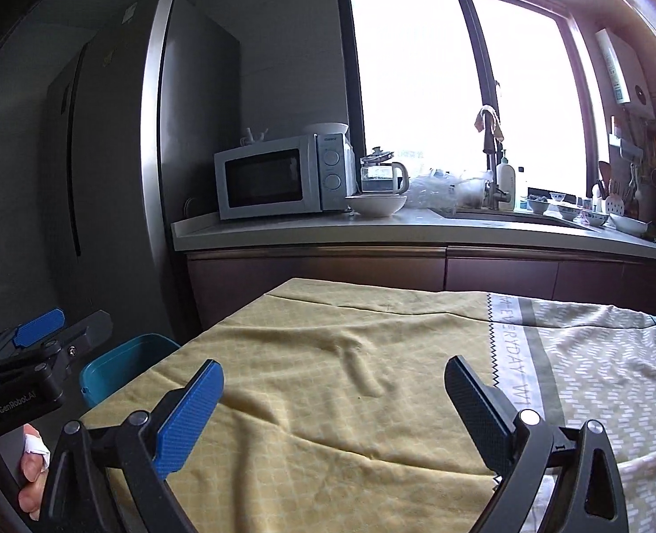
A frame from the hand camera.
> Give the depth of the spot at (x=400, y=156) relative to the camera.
117.9 cm
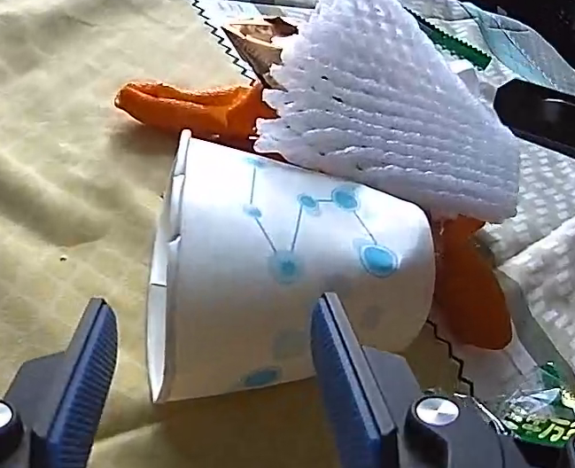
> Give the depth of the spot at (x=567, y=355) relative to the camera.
24.7 cm
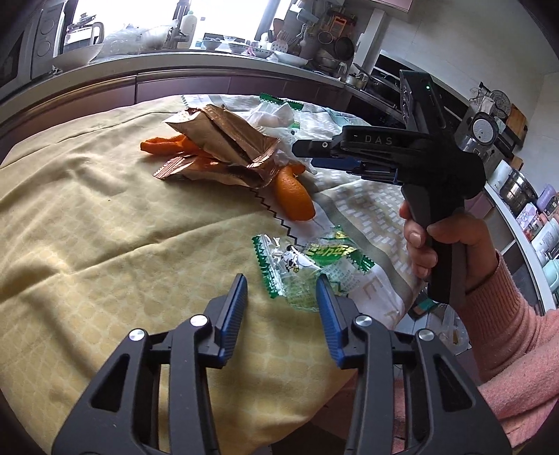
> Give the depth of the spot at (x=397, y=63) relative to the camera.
122.6 cm
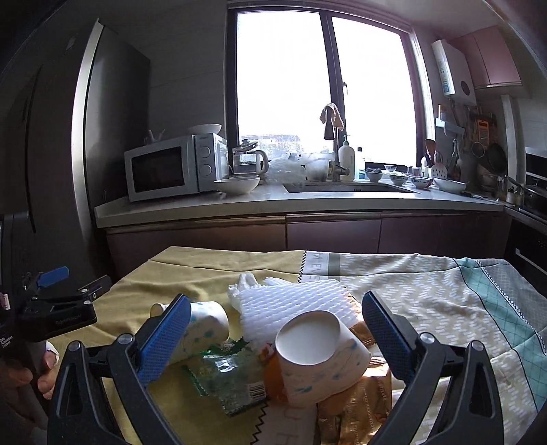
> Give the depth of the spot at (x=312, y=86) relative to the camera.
109.3 cm
